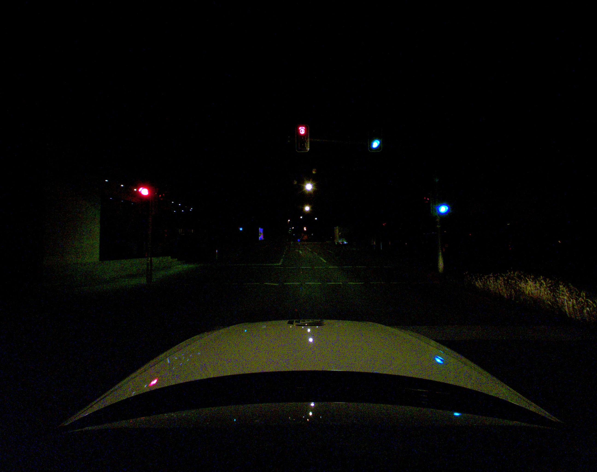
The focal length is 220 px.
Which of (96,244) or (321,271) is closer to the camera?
(96,244)

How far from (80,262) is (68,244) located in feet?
2.15

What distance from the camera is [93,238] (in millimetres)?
7126

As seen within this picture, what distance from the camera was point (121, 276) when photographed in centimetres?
817

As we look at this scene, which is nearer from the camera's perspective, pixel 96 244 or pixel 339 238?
pixel 96 244

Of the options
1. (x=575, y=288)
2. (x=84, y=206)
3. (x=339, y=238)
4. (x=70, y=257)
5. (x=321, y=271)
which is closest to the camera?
(x=575, y=288)

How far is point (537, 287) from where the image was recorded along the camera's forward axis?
4900 millimetres

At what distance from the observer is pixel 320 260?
47.4 feet

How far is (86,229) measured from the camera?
22.7 ft

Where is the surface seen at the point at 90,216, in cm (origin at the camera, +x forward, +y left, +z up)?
(707, 671, 56)

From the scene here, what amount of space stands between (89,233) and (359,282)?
345 inches

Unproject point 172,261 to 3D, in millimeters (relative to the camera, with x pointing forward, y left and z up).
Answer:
(11290, 6560, -1362)

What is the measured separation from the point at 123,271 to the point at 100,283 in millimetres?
1064

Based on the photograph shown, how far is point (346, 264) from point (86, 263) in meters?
10.5

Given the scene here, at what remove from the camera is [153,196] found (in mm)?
7874

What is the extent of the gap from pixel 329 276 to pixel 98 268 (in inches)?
308

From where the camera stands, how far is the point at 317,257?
1647cm

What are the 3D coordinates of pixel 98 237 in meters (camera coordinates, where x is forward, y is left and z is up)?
(7.31, 6.68, -0.09)

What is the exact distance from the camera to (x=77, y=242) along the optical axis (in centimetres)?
665

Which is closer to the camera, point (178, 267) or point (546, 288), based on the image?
point (546, 288)

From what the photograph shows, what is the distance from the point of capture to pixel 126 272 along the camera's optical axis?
8.37 meters

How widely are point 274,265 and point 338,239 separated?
70.9ft

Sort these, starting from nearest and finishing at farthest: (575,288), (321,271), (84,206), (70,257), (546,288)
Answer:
(575,288)
(546,288)
(70,257)
(84,206)
(321,271)
